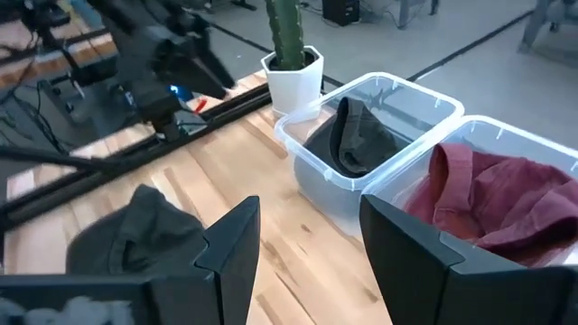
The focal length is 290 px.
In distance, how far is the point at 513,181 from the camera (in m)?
0.361

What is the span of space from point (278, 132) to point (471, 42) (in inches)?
121.55

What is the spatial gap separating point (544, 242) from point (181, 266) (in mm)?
353

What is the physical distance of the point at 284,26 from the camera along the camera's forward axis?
591 mm

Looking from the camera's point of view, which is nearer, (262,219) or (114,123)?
(262,219)

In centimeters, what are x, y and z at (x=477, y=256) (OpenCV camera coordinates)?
(4.2, 2.1, 6.4)

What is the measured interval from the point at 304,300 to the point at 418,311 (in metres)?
0.373

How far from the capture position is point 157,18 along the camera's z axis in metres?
0.304

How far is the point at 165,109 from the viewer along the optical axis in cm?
63.3

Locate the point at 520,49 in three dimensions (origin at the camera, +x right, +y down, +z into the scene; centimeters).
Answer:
(203.2, -98.4, 253.0)

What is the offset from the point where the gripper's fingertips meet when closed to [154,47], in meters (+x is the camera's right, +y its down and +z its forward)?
(-0.127, -0.119, 0.147)

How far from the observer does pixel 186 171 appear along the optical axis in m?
0.636

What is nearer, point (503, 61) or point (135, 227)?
point (135, 227)

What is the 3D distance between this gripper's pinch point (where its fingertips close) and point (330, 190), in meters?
0.318

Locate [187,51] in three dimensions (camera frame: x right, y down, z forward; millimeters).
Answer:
(-99, -110, 290)

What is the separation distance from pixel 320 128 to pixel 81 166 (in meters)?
0.487

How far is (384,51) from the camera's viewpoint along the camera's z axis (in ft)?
9.329

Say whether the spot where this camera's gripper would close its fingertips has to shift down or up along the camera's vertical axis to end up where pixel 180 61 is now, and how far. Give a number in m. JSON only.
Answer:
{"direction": "up", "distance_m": 0.120}

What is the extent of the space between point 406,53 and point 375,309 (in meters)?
2.855

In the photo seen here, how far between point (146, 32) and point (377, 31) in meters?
3.492

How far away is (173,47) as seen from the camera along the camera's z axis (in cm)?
27.2

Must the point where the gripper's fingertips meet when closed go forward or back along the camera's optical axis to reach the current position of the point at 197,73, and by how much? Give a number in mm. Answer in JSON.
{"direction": "forward", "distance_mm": 206}

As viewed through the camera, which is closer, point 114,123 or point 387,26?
point 114,123

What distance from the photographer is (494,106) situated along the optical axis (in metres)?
2.004

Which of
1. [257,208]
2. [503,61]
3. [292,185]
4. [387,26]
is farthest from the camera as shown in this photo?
[387,26]

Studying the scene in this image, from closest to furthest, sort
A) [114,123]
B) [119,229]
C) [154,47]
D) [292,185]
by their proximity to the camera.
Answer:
[154,47] → [119,229] → [292,185] → [114,123]

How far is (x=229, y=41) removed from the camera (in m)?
3.578
